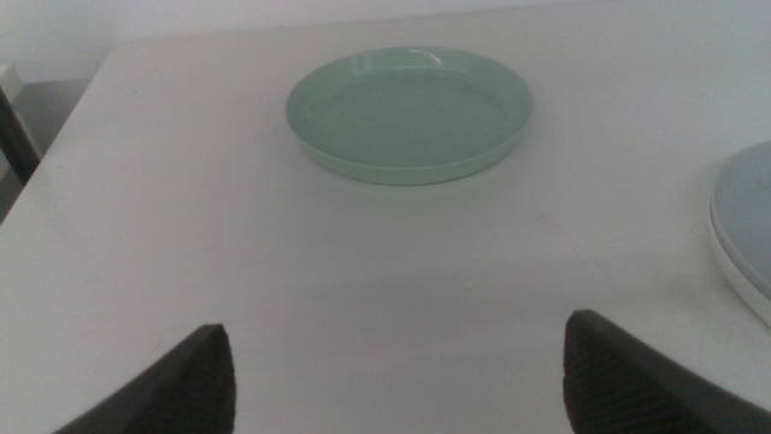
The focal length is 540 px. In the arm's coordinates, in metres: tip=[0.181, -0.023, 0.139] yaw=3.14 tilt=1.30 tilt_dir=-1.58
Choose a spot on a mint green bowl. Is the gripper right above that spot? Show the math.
Mint green bowl: at (410, 113)
Spot straight below the gripper: below the picture
Error right in the picture ≈ 0.017 m
Error up in the picture ≈ 0.317 m
Picture right, in the arm's axes = (cos(yaw), sin(yaw)) = (cos(3.14), sin(3.14)) = (-1.000, 0.002)
Picture up, in the arm's axes = (-sin(yaw), cos(yaw)) = (-0.002, -1.000)
Move = error right × picture right + error up × picture up = 0.017 × (-1.000, 0.002) + 0.317 × (-0.002, -1.000) = (-0.018, -0.317) m
New position = tip + move = (0.181, -0.023) + (-0.018, -0.317) = (0.163, -0.340) m
Distance to move = √((-0.018)² + (-0.317)²) = 0.318 m
Lined up (within 0.02 m)? 0.318 ≥ 0.02, so no
